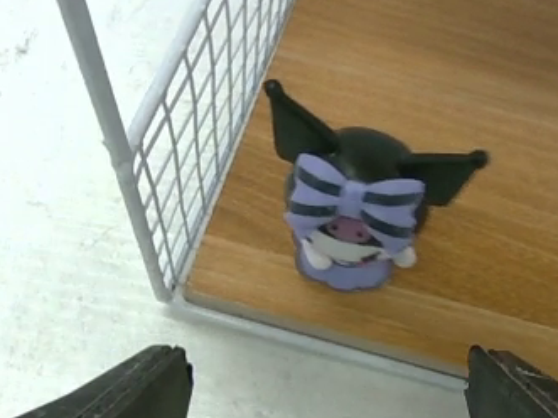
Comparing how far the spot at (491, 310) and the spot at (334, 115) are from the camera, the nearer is the spot at (491, 310).
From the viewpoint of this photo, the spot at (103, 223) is 8.7 inches away.
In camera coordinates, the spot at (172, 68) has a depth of 5.8 inches.
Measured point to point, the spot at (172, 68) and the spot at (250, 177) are 2.9 inches apart.
